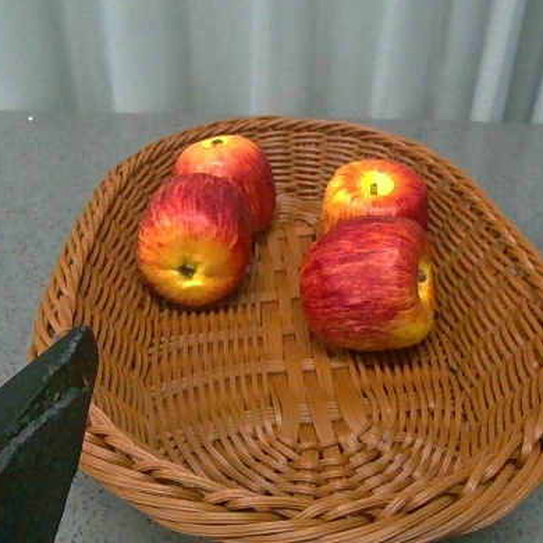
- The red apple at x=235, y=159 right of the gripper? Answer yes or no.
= No
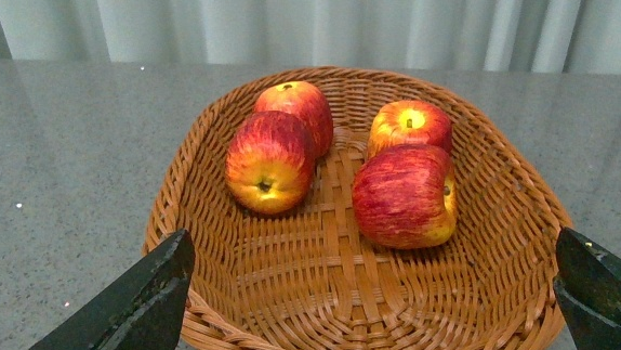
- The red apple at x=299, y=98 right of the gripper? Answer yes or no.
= No
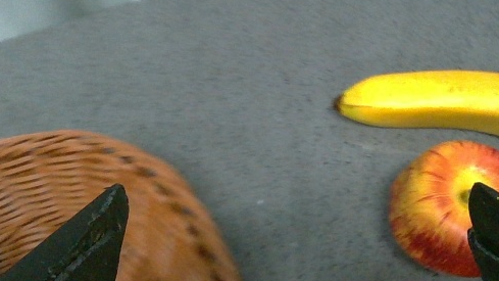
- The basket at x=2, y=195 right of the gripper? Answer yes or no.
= No
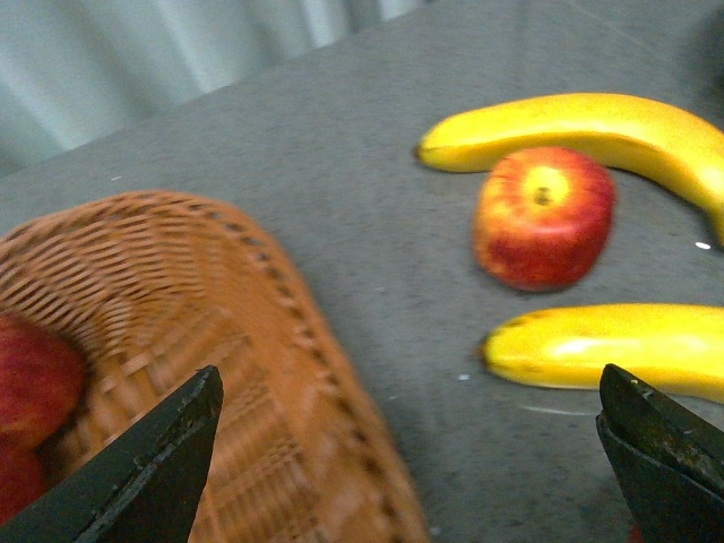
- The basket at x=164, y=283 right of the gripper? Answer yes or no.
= No
